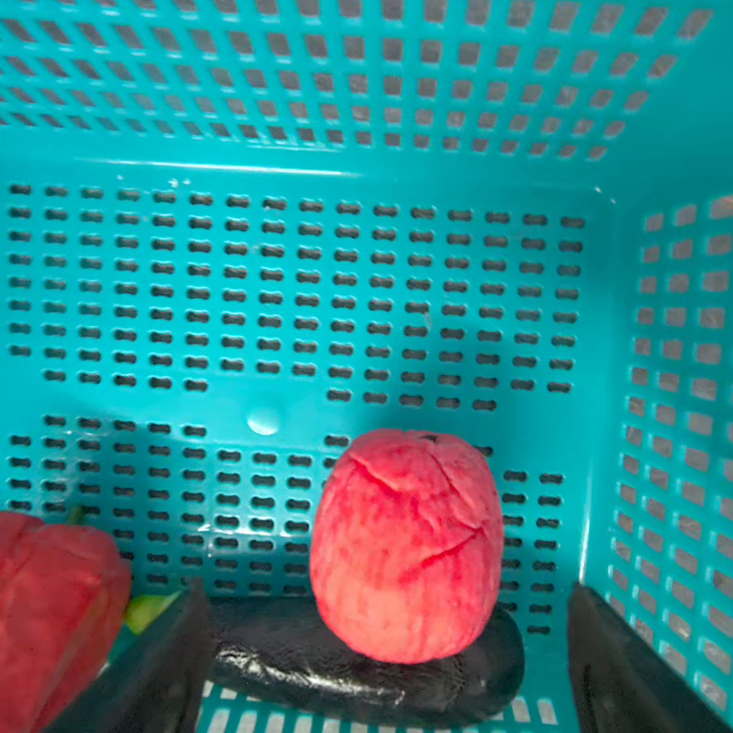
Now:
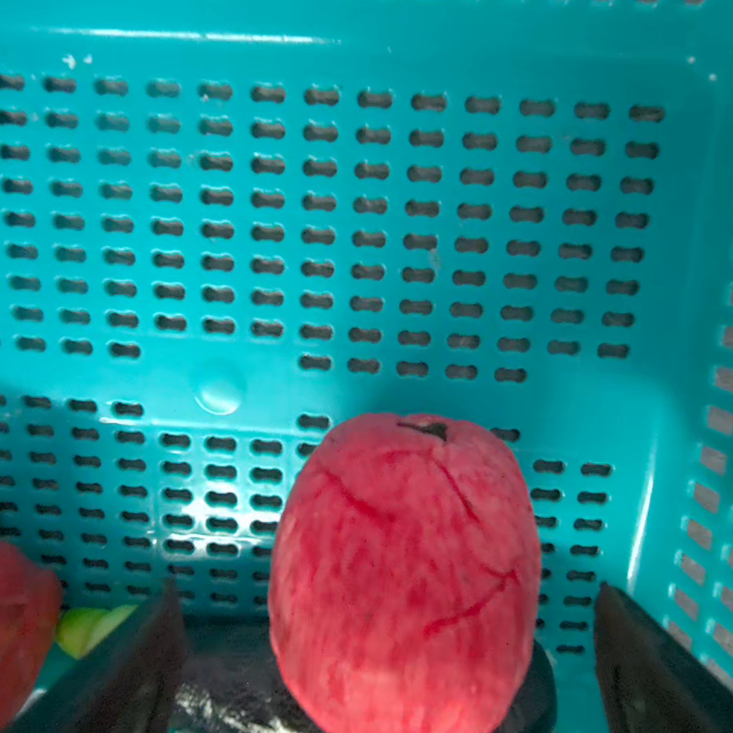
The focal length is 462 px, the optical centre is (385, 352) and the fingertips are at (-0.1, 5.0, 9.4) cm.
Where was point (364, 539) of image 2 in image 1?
[382, 502]
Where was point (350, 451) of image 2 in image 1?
[371, 447]
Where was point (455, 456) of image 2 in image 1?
[442, 451]
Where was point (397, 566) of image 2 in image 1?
[404, 520]
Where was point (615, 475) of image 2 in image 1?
[565, 482]
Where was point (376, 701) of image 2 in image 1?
[389, 612]
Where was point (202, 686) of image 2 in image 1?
[250, 644]
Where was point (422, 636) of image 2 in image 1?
[421, 565]
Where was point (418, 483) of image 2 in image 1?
[417, 466]
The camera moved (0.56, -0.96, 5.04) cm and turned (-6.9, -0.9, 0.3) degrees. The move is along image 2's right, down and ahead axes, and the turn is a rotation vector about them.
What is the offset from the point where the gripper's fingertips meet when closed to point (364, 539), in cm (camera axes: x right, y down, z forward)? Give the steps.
Same point in image 1: (382, 502)
Lens distortion: small
Without the rotation = (382, 502) rotated by (6.9, 0.9, -0.3) degrees = (390, 443)
Disparity in y = 443 - 539 = -96 px
Pixels from centre = 443 - 352 = 91 px
Depth = (focal length × move down - pixels from centre × move ahead) / disparity = (462 × (-0.96) - 91 × 5.04) / (-96) = (-443.52 - 458.64) / (-96) = -902.16 / (-96) = 9.4 cm
Right of the camera ≈ -0.4 cm
Down from the camera ≈ 3.6 cm
From the fingertips = (right, down, depth) - fingertips = (-0.4, 3.6, 9.4) - (-0.1, 5.0, 9.4) = (-0.3, -1.4, 0.0) cm
Between the fingers? maybe
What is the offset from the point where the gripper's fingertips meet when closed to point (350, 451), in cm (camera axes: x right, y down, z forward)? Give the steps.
Same point in image 1: (371, 447)
Lens distortion: small
Without the rotation = (371, 447) rotated by (6.9, 0.9, -0.3) degrees = (379, 390)
Disparity in y = 390 - 451 = -61 px
Pixels from centre = 390 - 352 = 38 px
Depth = (focal length × move down - pixels from centre × move ahead) / disparity = (462 × (-0.96) - 38 × 5.04) / (-61) = (-443.52 - 191.52) / (-61) = -635.04 / (-61) = 10.4 cm
Right of the camera = (x - centre x) × depth / focal length = (350 - 385) × 10.4 / 462 = -0.8 cm
Down from the camera = (y - centre y) × depth / focal length = (451 - 352) × 10.4 / 462 = 2.2 cm
From the fingertips = (right, down, depth) - fingertips = (-0.8, 2.2, 10.4) - (-0.1, 5.0, 9.4) = (-0.7, -2.8, 1.0) cm
Between the fingers? no
